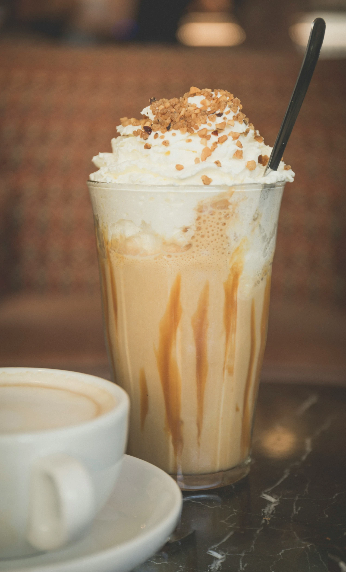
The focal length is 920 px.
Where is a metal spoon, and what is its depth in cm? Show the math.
Location: (298, 92)
Edge pixels: (264, 175), (322, 19)
Size in the image = √((322 - 264)² + (175 - 19)²) = 166 px
Physical size ≈ 7.5 cm
Depth = focal length × physical size / size in the image = 920 × 7.5 / 166 = 41.6 cm
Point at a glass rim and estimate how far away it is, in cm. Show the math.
Location: (188, 186)
Edge pixels: (88, 186), (284, 186)
Size in the image = 284 - 88 = 196 px
Physical size ≈ 8.7 cm
Depth = focal length × physical size / size in the image = 920 × 8.7 / 196 = 40.8 cm
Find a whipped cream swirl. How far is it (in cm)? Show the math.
Location: (190, 150)
Edge pixels: (93, 158), (269, 146)
Size in the image = √((269 - 93)² + (158 - 146)²) = 176 px
Physical size ≈ 8.1 cm
Depth = focal length × physical size / size in the image = 920 × 8.1 / 176 = 42.3 cm
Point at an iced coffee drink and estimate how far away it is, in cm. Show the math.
Location: (188, 279)
Edge pixels: (185, 93), (191, 488)
Size in the image = √((191 - 185)² + (488 - 93)²) = 395 px
Physical size ≈ 18.4 cm
Depth = focal length × physical size / size in the image = 920 × 18.4 / 395 = 42.9 cm
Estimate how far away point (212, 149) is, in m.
0.418
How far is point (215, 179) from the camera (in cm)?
41.2
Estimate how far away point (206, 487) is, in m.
0.431
